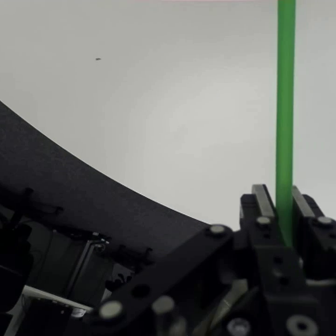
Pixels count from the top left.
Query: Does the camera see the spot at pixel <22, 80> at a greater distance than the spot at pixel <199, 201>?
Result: No
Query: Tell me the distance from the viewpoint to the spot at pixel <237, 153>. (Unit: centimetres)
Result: 44.9 cm
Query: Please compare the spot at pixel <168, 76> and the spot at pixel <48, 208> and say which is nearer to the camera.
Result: The spot at pixel <168, 76>
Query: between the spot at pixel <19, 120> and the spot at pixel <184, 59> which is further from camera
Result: The spot at pixel <19, 120>
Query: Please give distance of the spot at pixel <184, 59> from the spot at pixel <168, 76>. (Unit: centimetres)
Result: 3.4 cm
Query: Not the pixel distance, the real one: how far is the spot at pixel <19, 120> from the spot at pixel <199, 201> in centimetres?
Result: 188.5 cm
